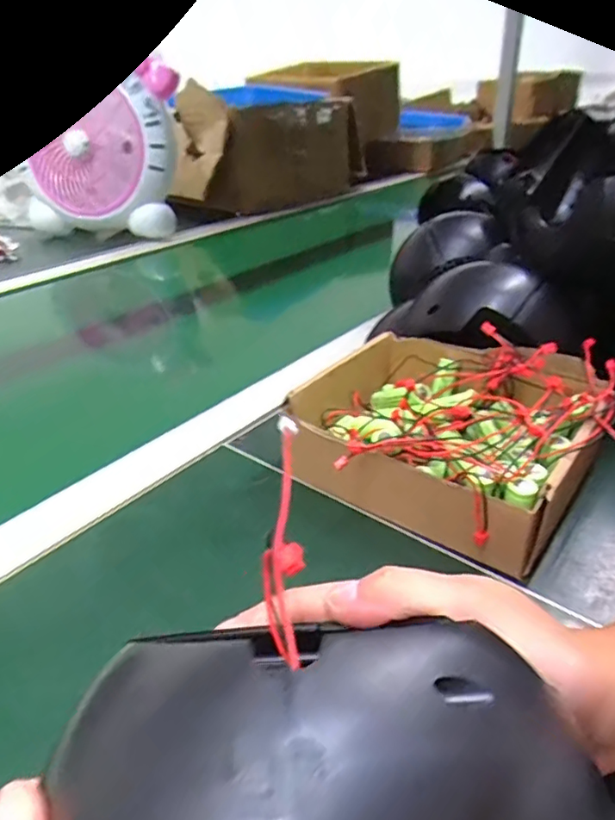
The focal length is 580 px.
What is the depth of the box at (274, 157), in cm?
109.3
